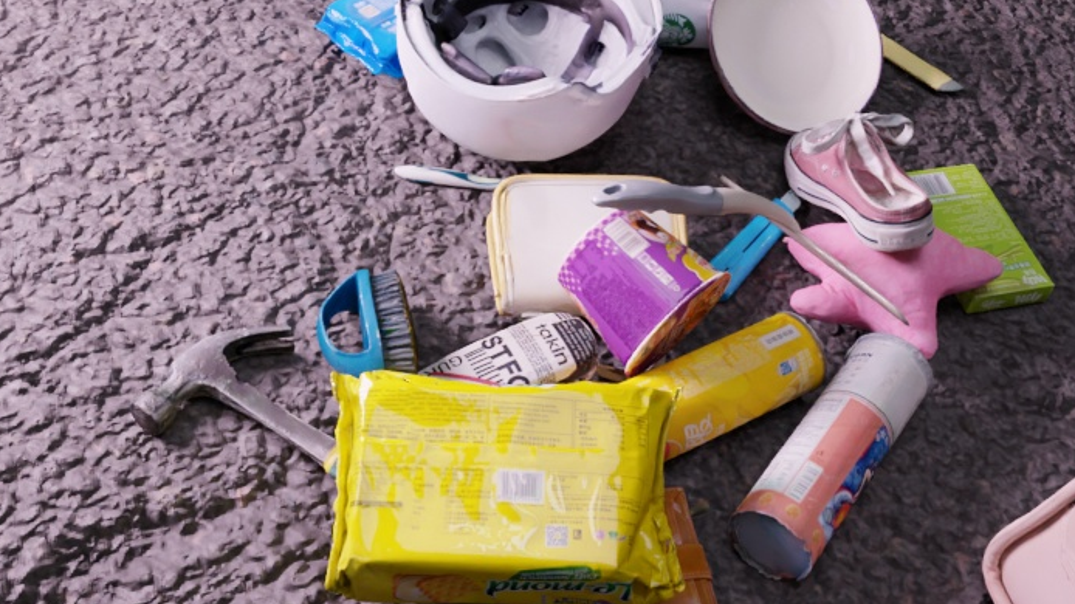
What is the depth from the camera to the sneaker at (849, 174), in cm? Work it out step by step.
Opposite edges: (791, 189), (923, 189)
True size across the line of sight ~ 11.4 cm
Size in the image = 923 - 791 = 132 px
Focal length ~ 1420 px
Depth = focal length * true size / size in the image = 1420 * 11.4 / 132 = 122.6 cm
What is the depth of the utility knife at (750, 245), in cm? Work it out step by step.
Opposite edges: (802, 203), (721, 296)
True size across the line of sight ~ 10.8 cm
Size in the image = sqrt((802 - 721)**2 + (296 - 203)**2) = 123 px
Depth = focal length * true size / size in the image = 1420 * 10.8 / 123 = 124.7 cm
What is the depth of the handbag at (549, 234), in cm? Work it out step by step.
Opposite edges: (483, 234), (688, 234)
True size across the line of sight ~ 16.9 cm
Size in the image = 688 - 483 = 205 px
Depth = focal length * true size / size in the image = 1420 * 16.9 / 205 = 117.1 cm
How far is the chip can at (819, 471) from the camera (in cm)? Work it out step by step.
Opposite edges: (903, 340), (755, 567)
True size across the line of sight ~ 20.7 cm
Size in the image = sqrt((903 - 755)**2 + (567 - 340)**2) = 271 px
Depth = focal length * true size / size in the image = 1420 * 20.7 / 271 = 108.5 cm
